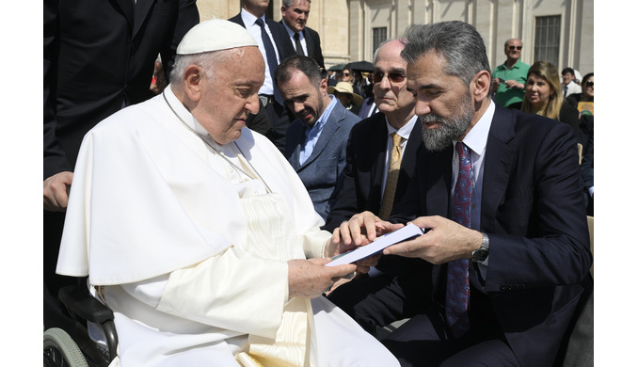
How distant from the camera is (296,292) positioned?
213 centimetres

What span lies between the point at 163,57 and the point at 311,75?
4.87ft

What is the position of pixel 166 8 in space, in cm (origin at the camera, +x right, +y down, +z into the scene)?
(-82, -94, 305)

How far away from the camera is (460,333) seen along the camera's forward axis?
2584 mm

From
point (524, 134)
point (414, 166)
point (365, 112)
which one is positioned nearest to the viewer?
point (524, 134)

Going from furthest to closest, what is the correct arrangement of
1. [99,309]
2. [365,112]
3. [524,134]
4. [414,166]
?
[365,112], [414,166], [524,134], [99,309]

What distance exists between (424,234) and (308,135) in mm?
2448

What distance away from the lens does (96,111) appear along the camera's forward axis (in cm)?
286

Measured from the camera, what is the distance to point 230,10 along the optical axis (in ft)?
71.4

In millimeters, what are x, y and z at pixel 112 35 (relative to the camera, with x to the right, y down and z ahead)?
(-1023, -734, 2812)

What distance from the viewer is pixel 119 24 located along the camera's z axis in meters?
2.83

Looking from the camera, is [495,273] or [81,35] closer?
[495,273]

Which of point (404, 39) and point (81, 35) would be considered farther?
point (404, 39)

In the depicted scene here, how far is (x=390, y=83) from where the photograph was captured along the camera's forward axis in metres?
3.55

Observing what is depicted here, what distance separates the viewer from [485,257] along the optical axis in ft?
7.23

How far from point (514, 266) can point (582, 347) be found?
1.50 feet

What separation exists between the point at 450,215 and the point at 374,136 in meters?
1.04

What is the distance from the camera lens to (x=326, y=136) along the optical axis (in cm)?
416

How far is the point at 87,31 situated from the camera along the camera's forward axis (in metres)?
2.74

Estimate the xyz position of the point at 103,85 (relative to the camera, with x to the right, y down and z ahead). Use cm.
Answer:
(-109, -50, 286)

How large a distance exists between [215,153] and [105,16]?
954 mm

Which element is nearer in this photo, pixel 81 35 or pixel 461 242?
pixel 461 242

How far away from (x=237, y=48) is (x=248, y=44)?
6cm
